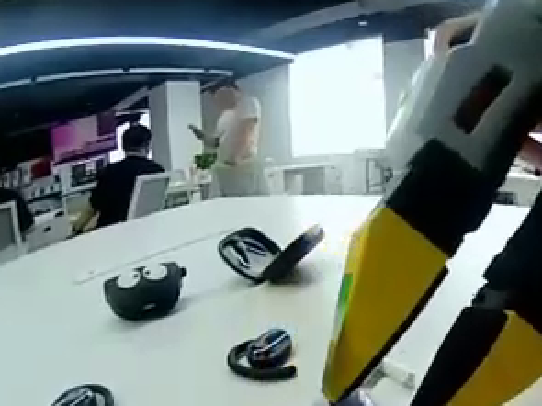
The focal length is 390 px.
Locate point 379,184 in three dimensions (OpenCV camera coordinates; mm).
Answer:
(1310, -250, 4672)

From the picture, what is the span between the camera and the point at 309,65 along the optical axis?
5624 millimetres

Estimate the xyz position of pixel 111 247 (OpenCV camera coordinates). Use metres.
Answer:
(-0.312, 0.065, 0.710)

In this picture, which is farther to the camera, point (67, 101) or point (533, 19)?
point (67, 101)

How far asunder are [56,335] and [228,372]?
203mm

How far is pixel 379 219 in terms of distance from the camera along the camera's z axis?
0.084 meters

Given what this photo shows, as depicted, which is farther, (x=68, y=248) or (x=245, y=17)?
(x=245, y=17)

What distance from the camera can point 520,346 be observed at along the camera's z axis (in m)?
0.076

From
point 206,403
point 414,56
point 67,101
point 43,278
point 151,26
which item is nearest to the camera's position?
point 206,403

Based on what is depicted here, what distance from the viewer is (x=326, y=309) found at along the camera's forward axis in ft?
0.903

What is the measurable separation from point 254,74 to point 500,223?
246.51 inches

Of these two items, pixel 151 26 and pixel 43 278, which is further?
pixel 151 26

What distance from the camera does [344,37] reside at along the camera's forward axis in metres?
5.115

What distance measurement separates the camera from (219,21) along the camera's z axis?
4.368 meters

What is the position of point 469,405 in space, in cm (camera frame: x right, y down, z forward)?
(4.8, 4.8, 7.6)

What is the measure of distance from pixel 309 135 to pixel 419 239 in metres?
5.734

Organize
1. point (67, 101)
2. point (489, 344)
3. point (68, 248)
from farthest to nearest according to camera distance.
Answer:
point (67, 101) > point (68, 248) > point (489, 344)

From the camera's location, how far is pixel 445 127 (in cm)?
8.7

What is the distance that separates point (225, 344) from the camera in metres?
0.240

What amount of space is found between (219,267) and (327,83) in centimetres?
539.5

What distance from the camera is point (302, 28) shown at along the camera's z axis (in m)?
4.841

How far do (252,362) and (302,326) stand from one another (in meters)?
0.061

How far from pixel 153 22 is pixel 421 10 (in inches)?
119.61
